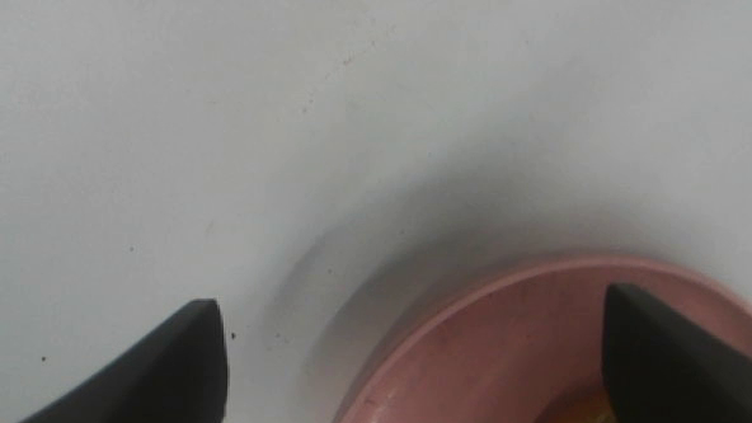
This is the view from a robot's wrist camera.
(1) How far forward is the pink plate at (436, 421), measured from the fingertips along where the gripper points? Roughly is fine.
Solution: around 9 cm
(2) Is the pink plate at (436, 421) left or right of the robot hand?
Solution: right
